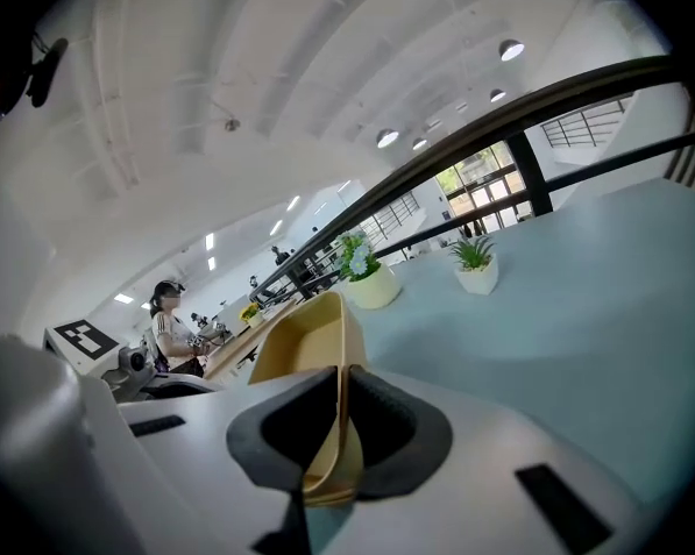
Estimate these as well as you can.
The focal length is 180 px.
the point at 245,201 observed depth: 2.6 m.
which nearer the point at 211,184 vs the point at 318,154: The point at 211,184.
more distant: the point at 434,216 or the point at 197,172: The point at 434,216.
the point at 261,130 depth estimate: 2.6 m.
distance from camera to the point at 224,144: 2.3 m.
